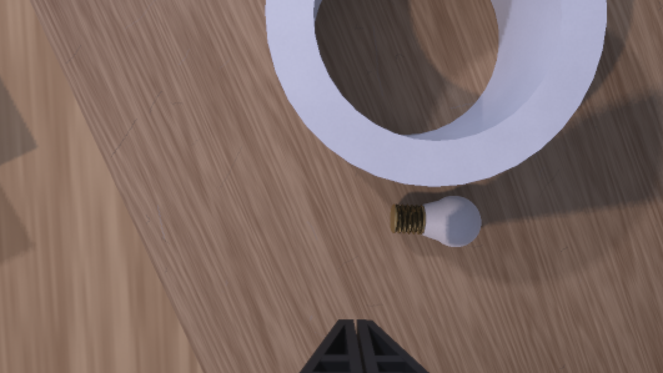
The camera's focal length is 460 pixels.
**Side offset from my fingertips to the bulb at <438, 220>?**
right: 3.6 cm

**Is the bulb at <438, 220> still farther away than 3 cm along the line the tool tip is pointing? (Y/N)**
Y

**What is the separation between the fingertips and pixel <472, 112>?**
approx. 10.1 cm

